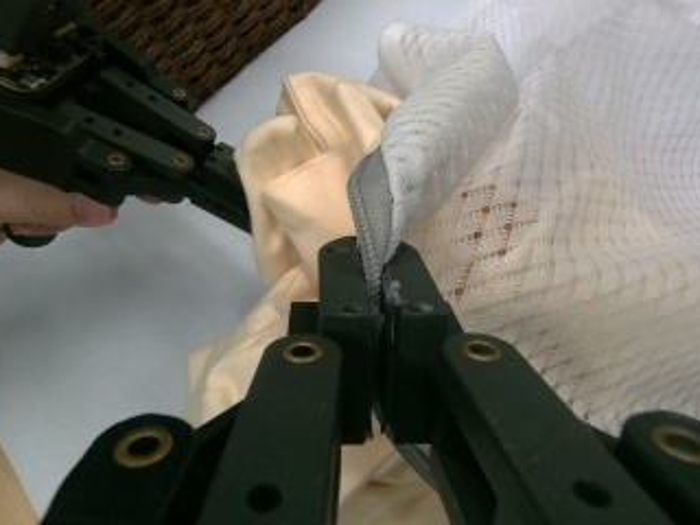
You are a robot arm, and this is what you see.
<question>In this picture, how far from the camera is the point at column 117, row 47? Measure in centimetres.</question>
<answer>18.5 centimetres</answer>
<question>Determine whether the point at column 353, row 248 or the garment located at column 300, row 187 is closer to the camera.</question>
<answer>the point at column 353, row 248</answer>
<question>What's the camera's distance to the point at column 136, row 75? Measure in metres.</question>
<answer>0.188 metres</answer>
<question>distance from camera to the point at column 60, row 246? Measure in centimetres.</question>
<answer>31.9 centimetres</answer>
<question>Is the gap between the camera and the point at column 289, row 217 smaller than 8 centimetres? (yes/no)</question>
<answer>no</answer>
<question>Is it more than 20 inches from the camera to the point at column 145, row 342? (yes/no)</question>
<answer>no</answer>
